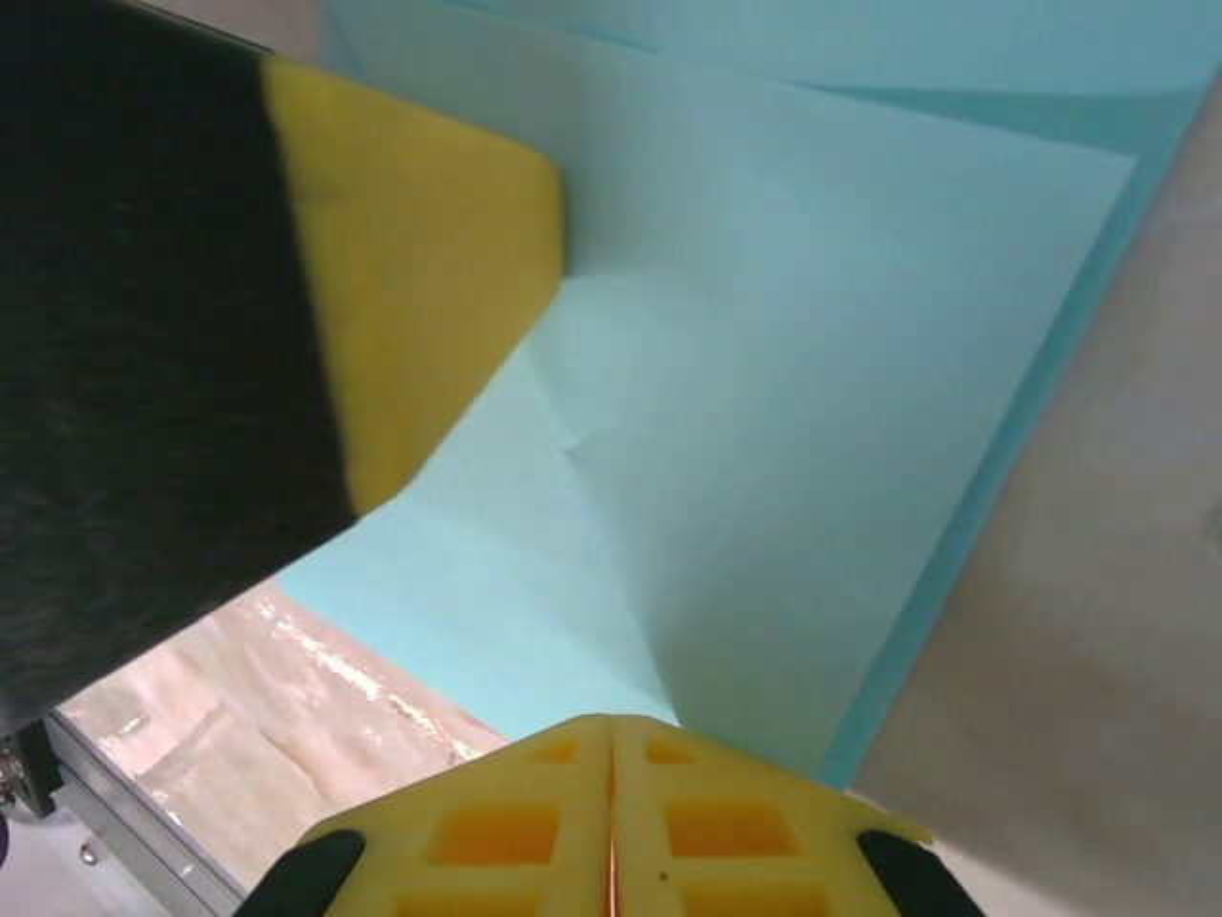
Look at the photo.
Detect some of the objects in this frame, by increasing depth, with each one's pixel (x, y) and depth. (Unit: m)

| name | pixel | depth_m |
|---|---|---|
| light blue paper sheet | [1018, 46] | 0.060 |
| light blue paper sheet | [783, 344] | 0.079 |

